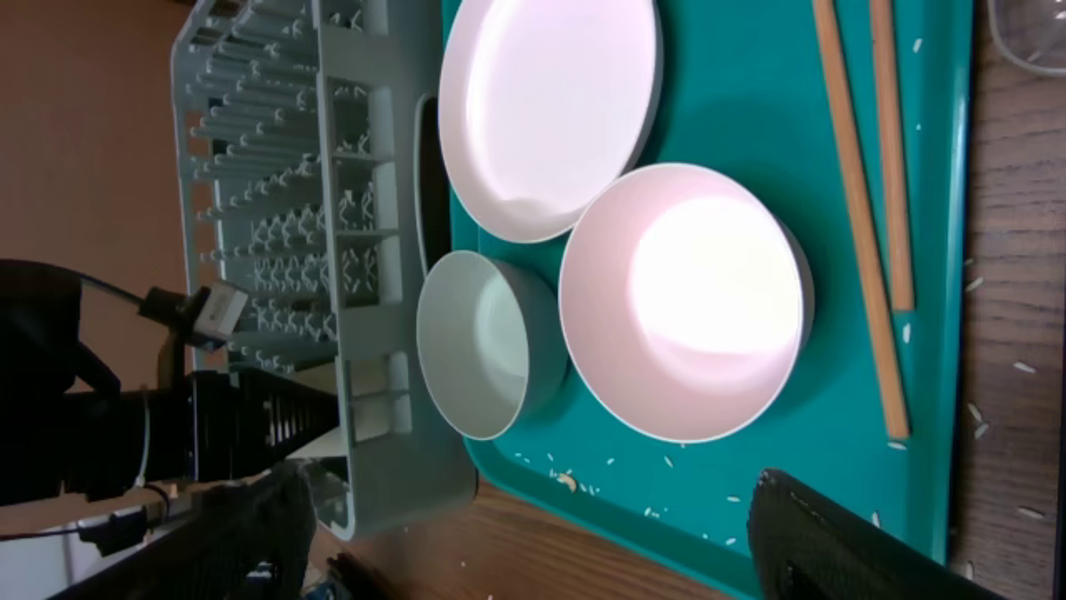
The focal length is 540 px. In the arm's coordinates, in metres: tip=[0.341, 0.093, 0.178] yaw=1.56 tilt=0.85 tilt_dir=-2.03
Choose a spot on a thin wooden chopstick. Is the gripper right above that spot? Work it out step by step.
Thin wooden chopstick: at (893, 402)
Where the gripper would land: (848, 354)
Gap right in the picture ≈ 0.018 m
Gap up in the picture ≈ -0.016 m
Picture right, in the arm's axes = (cos(yaw), sin(yaw)) = (cos(1.56), sin(1.56)) = (0.011, 1.000)
Picture up, in the arm's axes = (-sin(yaw), cos(yaw)) = (-1.000, 0.011)
Move = gap right * picture right + gap up * picture up = 0.018 * (0.011, 1.000) + (-0.016) * (-1.000, 0.011) = (0.016, 0.018) m
Target = tip + move = (0.341, 0.093) + (0.016, 0.018) = (0.357, 0.111) m
Length of the move = sqrt(0.016^2 + 0.018^2) = 0.024 m
Lined up (within 0.02 m)? 0.024 >= 0.02, so no
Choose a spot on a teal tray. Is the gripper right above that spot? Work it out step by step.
Teal tray: at (742, 122)
Where the gripper would land: (848, 354)
Gap right in the picture ≈ -0.050 m
Gap up in the picture ≈ 0.100 m
Picture right, in the arm's axes = (cos(yaw), sin(yaw)) = (cos(1.56), sin(1.56)) = (0.011, 1.000)
Picture up, in the arm's axes = (-sin(yaw), cos(yaw)) = (-1.000, 0.011)
Move = gap right * picture right + gap up * picture up = -0.050 * (0.011, 1.000) + 0.100 * (-1.000, 0.011) = (-0.101, -0.049) m
Target = tip + move = (0.341, 0.093) + (-0.101, -0.049) = (0.240, 0.044) m
Length of the move = sqrt((-0.101)^2 + (-0.049)^2) = 0.112 m
Lined up (within 0.02 m)? 0.112 >= 0.02, so no
